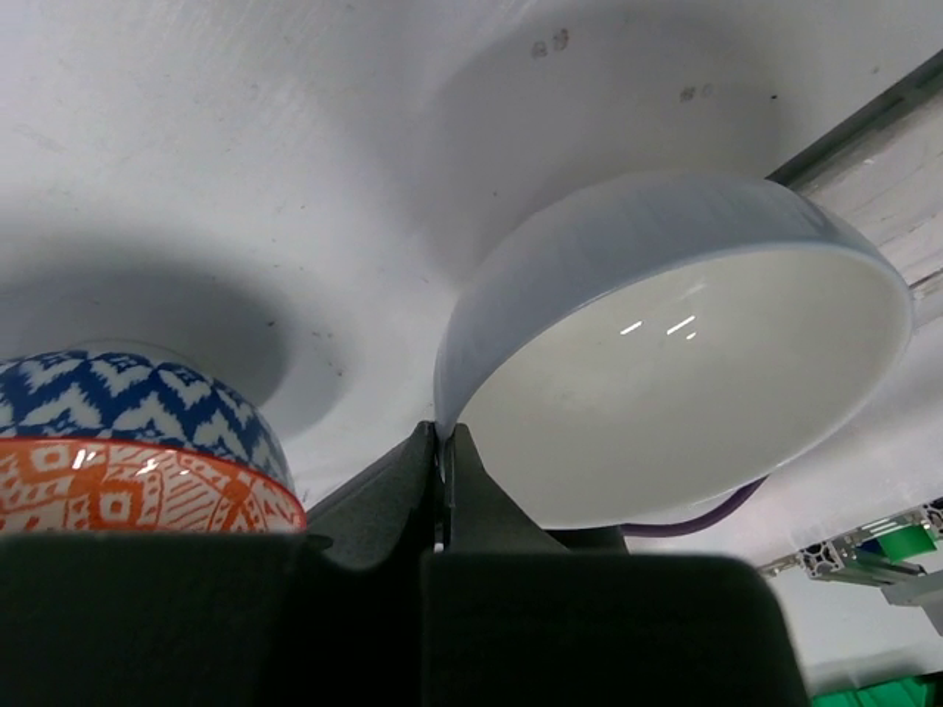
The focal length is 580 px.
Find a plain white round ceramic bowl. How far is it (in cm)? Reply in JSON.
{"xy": [672, 332], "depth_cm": 17.7}
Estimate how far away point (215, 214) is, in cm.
15.0
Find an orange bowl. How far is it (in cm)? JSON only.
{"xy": [61, 485], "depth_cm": 12.6}
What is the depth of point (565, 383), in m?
0.181
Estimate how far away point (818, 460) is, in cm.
40.7
